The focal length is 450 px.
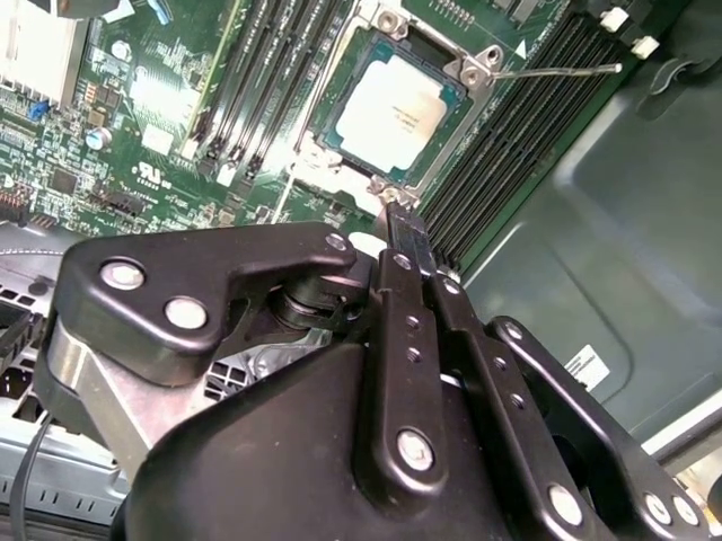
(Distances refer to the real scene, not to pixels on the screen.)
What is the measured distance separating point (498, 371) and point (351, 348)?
31mm

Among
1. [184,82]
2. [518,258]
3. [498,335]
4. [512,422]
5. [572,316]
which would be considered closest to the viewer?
[512,422]

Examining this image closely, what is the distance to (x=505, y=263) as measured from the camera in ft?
0.805

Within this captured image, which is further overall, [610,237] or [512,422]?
[610,237]

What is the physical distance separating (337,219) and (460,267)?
77 mm

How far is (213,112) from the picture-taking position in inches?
8.33

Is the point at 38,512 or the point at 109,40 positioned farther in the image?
the point at 38,512

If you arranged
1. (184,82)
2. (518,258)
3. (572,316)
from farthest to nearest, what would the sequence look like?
(518,258)
(184,82)
(572,316)

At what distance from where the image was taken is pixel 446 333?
0.111m

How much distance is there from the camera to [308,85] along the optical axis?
209mm

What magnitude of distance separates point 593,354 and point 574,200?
8.4cm

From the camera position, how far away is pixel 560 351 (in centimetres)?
18.6

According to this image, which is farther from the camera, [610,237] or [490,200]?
[490,200]

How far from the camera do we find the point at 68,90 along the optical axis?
0.668ft

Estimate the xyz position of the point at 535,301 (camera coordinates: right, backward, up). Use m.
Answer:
(0.083, -0.212, -0.016)

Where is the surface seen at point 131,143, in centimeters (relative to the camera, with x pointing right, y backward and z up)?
(-11.5, -22.2, 6.2)

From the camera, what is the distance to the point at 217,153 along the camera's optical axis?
214mm

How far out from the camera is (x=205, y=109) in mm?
209

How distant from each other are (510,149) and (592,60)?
5.3cm

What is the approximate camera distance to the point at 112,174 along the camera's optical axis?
0.230 metres

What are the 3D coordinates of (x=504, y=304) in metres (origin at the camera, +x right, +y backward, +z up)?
(0.075, -0.232, -0.019)

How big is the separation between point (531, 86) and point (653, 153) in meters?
0.063

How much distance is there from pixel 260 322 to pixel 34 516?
25.4cm
